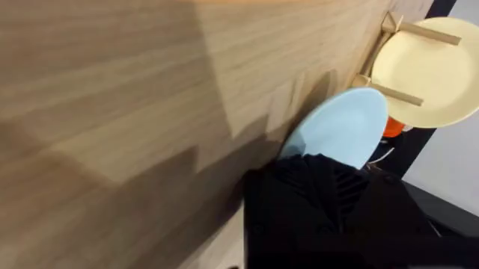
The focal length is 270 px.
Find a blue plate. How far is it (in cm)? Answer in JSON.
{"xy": [338, 128], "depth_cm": 20.3}
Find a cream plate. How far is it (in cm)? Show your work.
Position in the image: (433, 71)
Opposite edges: (425, 20), (425, 127)
Apparent span = 127 - 20 = 107 px
Actual span ≈ 11.1 cm
Depth = focal length * actual span / apparent span = 270 * 11.1 / 107 = 28.0 cm
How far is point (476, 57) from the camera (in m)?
0.272
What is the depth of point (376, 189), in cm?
15.0
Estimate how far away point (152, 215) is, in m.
0.092
